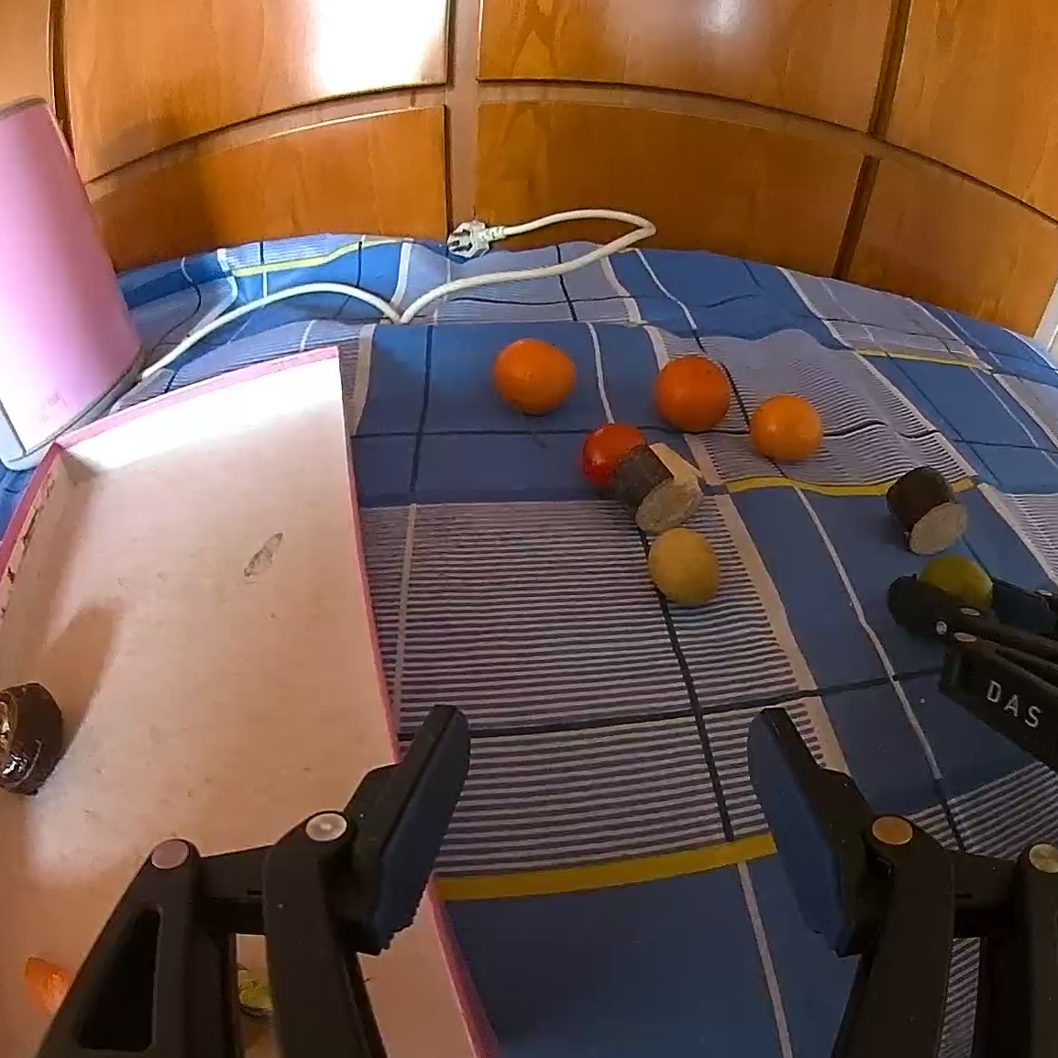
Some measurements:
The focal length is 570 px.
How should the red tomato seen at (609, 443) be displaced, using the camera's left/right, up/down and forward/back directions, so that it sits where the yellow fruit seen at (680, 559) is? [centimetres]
Right 2.5 cm, down 4.9 cm, back 3.5 cm
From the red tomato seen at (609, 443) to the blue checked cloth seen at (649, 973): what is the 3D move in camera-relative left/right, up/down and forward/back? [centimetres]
Right 1.0 cm, down 15.7 cm, back 11.2 cm
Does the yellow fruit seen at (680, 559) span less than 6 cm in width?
Yes
